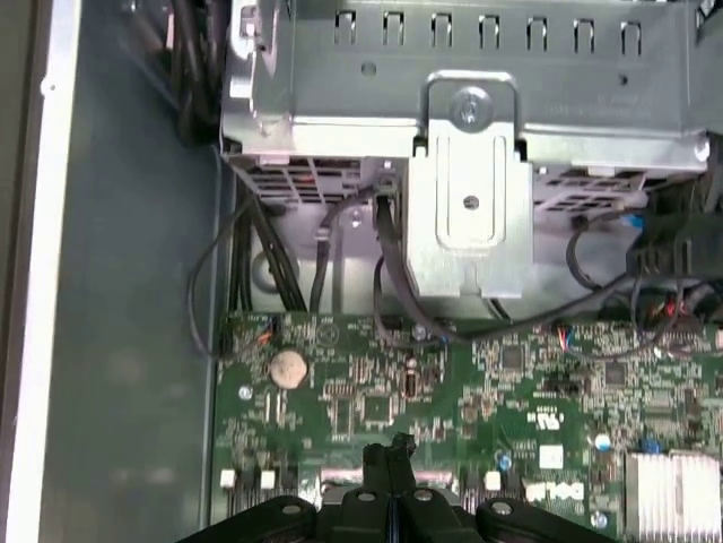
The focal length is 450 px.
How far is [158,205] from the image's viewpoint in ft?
0.55

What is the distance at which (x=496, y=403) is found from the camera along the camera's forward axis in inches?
9.75

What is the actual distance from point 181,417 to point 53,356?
0.11 m

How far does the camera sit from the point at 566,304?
0.24 metres

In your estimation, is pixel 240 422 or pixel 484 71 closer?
pixel 484 71

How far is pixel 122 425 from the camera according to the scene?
0.14 metres

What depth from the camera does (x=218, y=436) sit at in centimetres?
24.5

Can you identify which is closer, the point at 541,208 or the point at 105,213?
the point at 105,213

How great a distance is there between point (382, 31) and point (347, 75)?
0.074 feet

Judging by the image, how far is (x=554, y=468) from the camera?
246 mm

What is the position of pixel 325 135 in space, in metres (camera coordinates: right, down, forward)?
(-0.013, -0.056, 0.175)

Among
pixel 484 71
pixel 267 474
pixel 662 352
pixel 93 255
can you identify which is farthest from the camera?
pixel 662 352

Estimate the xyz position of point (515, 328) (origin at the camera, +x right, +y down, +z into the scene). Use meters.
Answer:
(0.084, 0.028, 0.242)

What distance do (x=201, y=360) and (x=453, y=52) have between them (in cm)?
18.4

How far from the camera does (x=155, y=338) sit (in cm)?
17.1

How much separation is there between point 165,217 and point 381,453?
0.393 ft

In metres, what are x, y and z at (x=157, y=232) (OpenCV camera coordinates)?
(-0.076, -0.017, 0.168)

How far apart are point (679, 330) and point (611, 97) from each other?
14.6 centimetres

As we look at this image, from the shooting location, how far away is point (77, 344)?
11.5 cm

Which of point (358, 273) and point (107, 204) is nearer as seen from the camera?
point (107, 204)

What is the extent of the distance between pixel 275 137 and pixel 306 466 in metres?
0.17

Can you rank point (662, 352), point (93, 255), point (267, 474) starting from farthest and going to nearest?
point (662, 352)
point (267, 474)
point (93, 255)

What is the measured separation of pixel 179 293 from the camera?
0.20m
